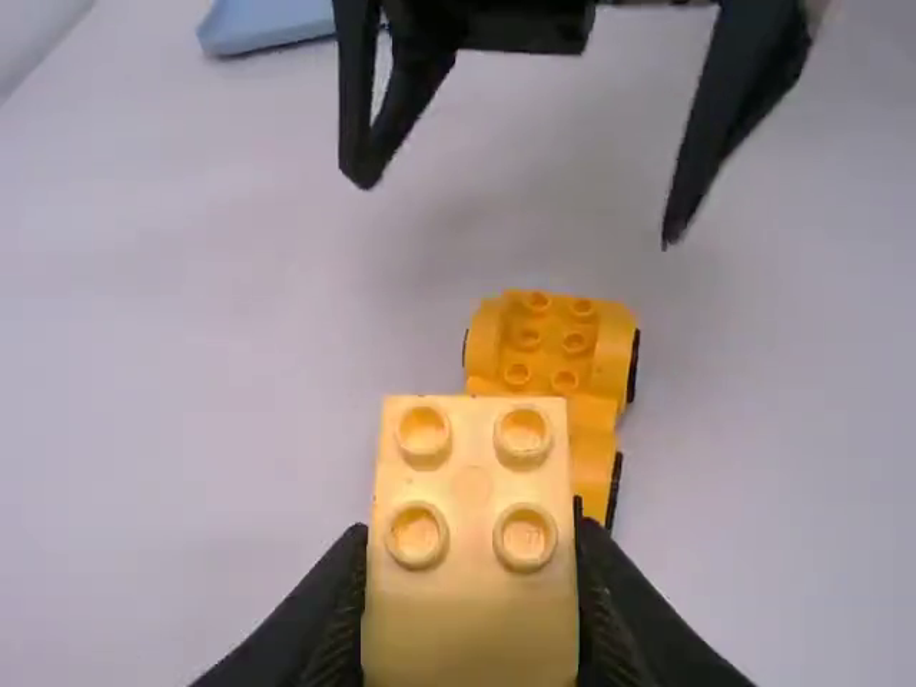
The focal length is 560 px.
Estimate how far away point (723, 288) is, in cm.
22.6
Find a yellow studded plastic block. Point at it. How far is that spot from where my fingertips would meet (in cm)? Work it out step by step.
Where the fingertips would meet: pixel (473, 551), depth ≈ 9.5 cm
Yellow studded plastic block: pixel (473, 604), depth ≈ 8.0 cm
Forward = object depth − fingertip depth = 8.0 − 9.5 = -1.5 cm
Right of the fingertips ≈ 0.0 cm
Down from the fingertips ≈ 0.2 cm
Total distance = √(forward² + right² + down²) = √((-1.5)² + 0.0² + 0.2²) = 1.5 cm
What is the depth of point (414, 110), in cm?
18.9
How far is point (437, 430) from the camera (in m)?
0.093
